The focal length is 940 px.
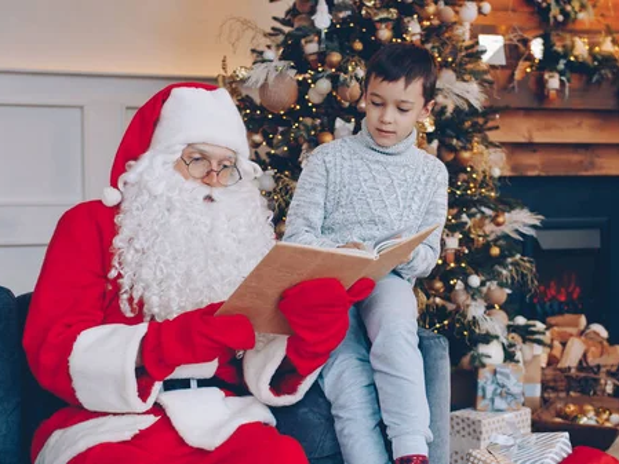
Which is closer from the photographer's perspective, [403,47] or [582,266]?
[403,47]

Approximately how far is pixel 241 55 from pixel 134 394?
256 cm

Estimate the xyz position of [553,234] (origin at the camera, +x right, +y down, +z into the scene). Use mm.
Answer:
(1204, 14, 4603)

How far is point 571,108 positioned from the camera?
4.32 meters

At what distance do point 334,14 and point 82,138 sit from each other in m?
1.23

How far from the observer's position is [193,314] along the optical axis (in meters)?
1.92

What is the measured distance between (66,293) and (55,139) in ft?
7.04

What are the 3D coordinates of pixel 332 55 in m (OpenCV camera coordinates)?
(0.09, -0.65, 3.49)

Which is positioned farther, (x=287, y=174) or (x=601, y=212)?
(x=601, y=212)

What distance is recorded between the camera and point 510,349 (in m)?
3.70

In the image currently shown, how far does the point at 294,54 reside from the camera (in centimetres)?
369

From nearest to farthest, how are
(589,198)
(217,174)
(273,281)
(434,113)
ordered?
(273,281) → (217,174) → (434,113) → (589,198)

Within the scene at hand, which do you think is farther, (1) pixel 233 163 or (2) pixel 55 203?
(2) pixel 55 203

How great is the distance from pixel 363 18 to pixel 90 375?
2110 mm

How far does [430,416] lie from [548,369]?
1.94m

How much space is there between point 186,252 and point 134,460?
1.74 feet

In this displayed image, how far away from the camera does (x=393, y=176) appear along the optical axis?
259cm

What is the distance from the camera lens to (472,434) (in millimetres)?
3474

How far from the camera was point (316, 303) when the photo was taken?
1888 mm

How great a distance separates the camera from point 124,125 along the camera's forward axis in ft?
13.3

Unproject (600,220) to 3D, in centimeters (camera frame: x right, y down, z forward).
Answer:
(146, -6, 468)

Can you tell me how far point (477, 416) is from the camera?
11.4ft

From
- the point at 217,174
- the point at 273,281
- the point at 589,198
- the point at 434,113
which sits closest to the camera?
the point at 273,281
